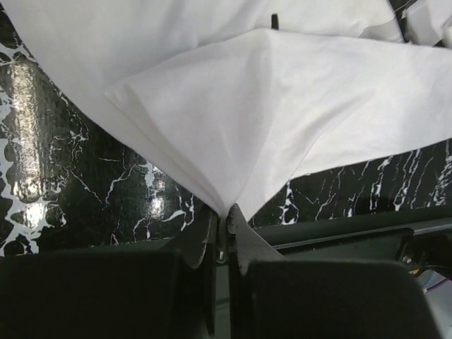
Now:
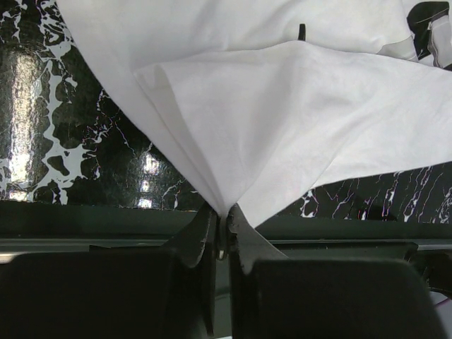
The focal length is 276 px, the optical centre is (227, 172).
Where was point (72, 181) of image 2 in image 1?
[39, 232]
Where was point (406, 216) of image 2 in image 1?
[397, 205]
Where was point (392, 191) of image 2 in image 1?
[378, 184]
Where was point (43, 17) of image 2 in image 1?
out of view
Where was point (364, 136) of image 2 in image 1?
[338, 138]
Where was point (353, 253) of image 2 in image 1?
[343, 249]
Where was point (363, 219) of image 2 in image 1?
[349, 216]
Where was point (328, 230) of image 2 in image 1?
[313, 232]
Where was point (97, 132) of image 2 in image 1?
[54, 183]
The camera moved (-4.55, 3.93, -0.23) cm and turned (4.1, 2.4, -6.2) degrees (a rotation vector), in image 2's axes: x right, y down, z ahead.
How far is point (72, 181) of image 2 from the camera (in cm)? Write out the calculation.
Match in image 1: (39, 232)
Lens distortion: small
With the camera's turn undone = (39, 232) rotated by (-4.1, -2.4, 6.2) degrees = (12, 233)
Shift in x = 12 - 72 = -60 px
Pixels from centre = 12 - 227 = -215 px
Depth = (focal length * move right - pixels from centre * move ahead) / shift = (276 * (-4.55) - (-215) * (-0.23)) / (-60) = (-1255.8 - 49.45) / (-60) = -1305.25 / (-60) = 21.8 cm
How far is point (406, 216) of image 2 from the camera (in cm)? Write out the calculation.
Match in image 1: (397, 205)
Lens distortion: small
With the camera's turn undone = (397, 205) rotated by (-4.1, -2.4, 6.2) degrees = (378, 242)
Shift in x = 378 - 406 = -28 px
Pixels from centre = 378 - 227 = 151 px
Depth = (focal length * move right - pixels from centre * move ahead) / shift = (276 * (-4.55) - 151 * (-0.23)) / (-28) = (-1255.8 - (-34.73)) / (-28) = -1221.07 / (-28) = 43.6 cm
